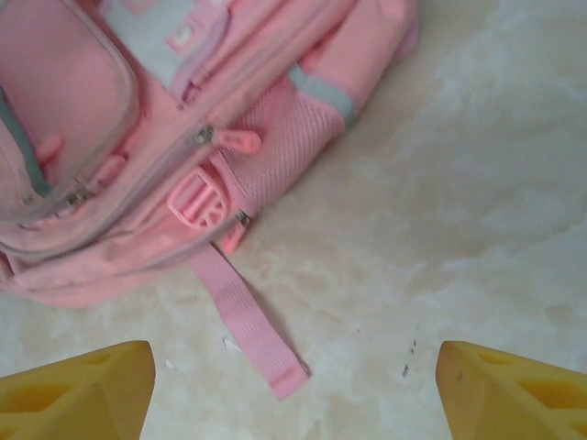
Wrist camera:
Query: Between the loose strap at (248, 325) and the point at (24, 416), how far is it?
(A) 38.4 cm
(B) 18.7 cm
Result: B
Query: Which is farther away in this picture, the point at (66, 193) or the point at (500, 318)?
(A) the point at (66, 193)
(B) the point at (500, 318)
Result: A
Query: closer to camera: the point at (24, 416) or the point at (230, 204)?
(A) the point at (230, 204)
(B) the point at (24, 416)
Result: B
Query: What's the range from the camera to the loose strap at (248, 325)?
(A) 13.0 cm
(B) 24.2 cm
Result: B
